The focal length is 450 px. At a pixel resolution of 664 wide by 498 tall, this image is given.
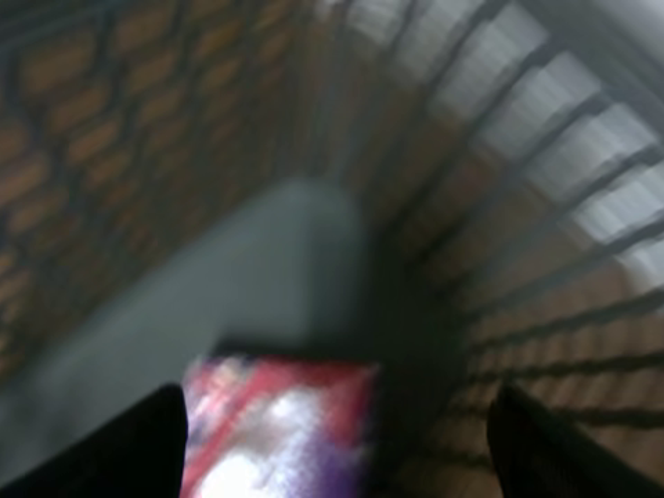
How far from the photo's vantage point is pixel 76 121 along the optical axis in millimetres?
195

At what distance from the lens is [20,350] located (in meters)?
0.288

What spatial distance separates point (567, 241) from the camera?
10.50 inches

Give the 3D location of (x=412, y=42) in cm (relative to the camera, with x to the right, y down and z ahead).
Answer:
(4.9, -12.4, 26.9)

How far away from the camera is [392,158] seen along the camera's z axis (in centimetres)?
33.4

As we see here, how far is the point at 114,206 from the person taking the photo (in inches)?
10.01

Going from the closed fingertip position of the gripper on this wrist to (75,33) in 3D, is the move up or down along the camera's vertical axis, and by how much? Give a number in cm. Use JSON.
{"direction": "up", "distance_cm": 11.5}

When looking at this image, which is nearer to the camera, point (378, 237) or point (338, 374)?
point (338, 374)

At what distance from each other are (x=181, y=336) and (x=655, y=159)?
315 mm

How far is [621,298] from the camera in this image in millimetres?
243

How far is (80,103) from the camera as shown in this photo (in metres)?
0.191

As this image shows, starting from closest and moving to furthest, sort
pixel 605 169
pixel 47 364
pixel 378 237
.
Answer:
pixel 605 169
pixel 47 364
pixel 378 237

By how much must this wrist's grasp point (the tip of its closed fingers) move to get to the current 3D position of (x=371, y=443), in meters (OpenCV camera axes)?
(0.029, 0.111, 0.239)

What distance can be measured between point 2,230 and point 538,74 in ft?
0.899

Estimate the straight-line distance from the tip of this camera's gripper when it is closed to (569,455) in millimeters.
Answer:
46

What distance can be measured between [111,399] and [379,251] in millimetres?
238

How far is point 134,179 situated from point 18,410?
18.2 cm

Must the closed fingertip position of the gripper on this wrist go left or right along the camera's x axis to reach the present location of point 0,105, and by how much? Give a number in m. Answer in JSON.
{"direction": "left", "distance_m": 0.122}

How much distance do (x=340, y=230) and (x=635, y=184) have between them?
22.8 centimetres

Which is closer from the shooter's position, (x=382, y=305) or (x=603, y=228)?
(x=603, y=228)

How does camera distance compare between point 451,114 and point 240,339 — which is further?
point 240,339

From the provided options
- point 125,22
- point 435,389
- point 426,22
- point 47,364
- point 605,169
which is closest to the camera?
point 125,22

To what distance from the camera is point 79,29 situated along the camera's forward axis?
6.63 inches

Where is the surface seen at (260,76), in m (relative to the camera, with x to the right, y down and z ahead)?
(-0.043, -0.104, 0.272)

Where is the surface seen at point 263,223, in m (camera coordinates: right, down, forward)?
(-0.058, -0.022, 0.384)

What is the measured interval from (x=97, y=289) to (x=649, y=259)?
1.095 feet

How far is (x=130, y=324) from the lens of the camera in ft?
1.083
